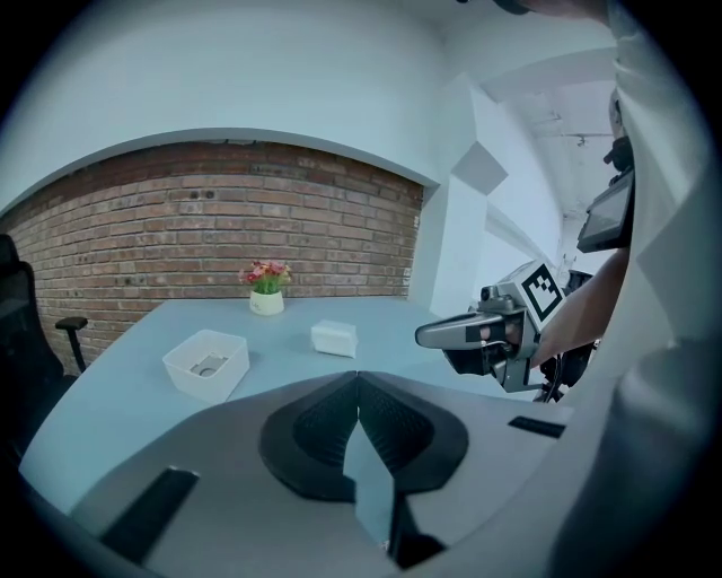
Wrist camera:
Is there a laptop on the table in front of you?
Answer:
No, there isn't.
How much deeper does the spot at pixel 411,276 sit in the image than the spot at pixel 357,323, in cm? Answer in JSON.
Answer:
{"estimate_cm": 43.1}
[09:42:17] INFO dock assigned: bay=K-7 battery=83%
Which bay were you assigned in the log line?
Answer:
You were assigned bay K-7.
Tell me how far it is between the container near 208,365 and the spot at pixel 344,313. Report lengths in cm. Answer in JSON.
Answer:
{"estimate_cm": 47.6}
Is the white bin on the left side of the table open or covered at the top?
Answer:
The white bin is open at the top.
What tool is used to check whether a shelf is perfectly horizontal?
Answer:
A spirit level.
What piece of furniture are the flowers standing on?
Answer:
The flowers are standing on a light blue table.
